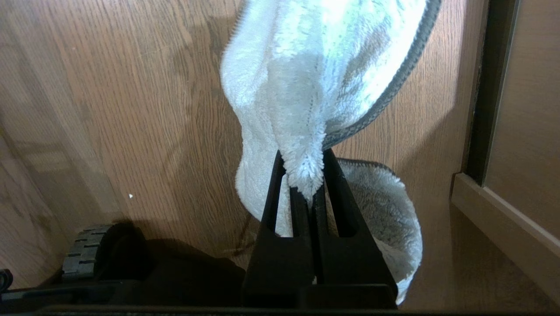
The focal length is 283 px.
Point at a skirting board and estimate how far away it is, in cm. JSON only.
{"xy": [502, 219], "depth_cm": 43.1}
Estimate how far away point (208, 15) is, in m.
0.39
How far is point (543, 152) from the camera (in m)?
0.38
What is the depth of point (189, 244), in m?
0.56
